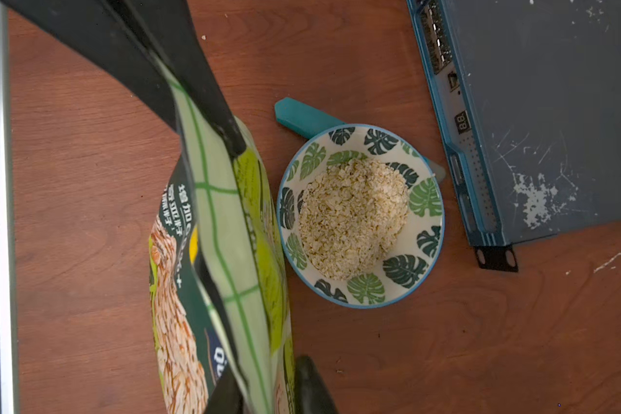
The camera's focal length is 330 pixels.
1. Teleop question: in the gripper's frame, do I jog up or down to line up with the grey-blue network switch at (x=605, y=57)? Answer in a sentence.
In the gripper frame, pointing straight at the grey-blue network switch at (x=605, y=57) requires the gripper to move up.
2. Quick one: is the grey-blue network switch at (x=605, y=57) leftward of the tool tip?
no
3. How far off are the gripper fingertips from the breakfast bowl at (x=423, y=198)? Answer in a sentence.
The Euclidean distance from the gripper fingertips to the breakfast bowl at (x=423, y=198) is 8.0 inches.
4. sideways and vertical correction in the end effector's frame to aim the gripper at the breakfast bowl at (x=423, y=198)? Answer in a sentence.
The in-plane displacement from the gripper axis to the breakfast bowl at (x=423, y=198) amounts to 4.6 inches right and 1.2 inches down.
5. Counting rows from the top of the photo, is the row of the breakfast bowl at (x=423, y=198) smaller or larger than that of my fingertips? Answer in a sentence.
The row number is smaller for the breakfast bowl at (x=423, y=198).
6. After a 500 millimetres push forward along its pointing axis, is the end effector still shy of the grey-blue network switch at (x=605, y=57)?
no
